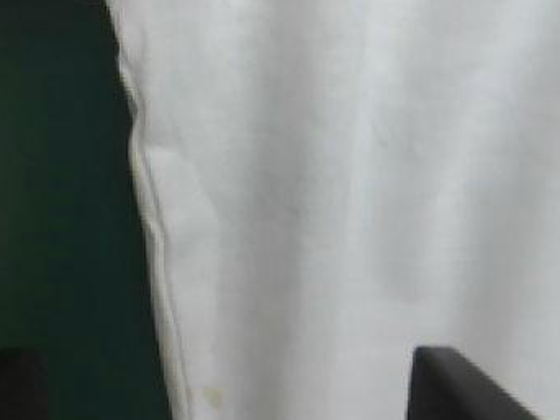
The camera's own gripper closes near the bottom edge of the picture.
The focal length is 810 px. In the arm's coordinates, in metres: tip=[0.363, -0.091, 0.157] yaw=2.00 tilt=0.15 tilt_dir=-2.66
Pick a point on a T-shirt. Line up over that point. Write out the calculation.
T-shirt: pixel (439, 74)
Spot straight below the gripper: (231, 254)
Error right in the picture ≈ 0.049 m
Error up in the picture ≈ 0.042 m
Picture right, in the arm's axes = (cos(yaw), sin(yaw)) = (cos(2.00), sin(2.00)) = (-0.416, 0.909)
Picture up, in the arm's axes = (-sin(yaw), cos(yaw)) = (-0.909, -0.416)
Move = error right × picture right + error up × picture up = 0.049 × (-0.416, 0.909) + 0.042 × (-0.909, -0.416) = (-0.059, 0.027) m
New position = tip + move = (0.363, -0.091) + (-0.059, 0.027) = (0.304, -0.064) m
Length of the move = √((-0.059)² + 0.027²) = 0.065 m
Lined up to begin with (within 0.02 m)? 0.065 ≥ 0.02, so no
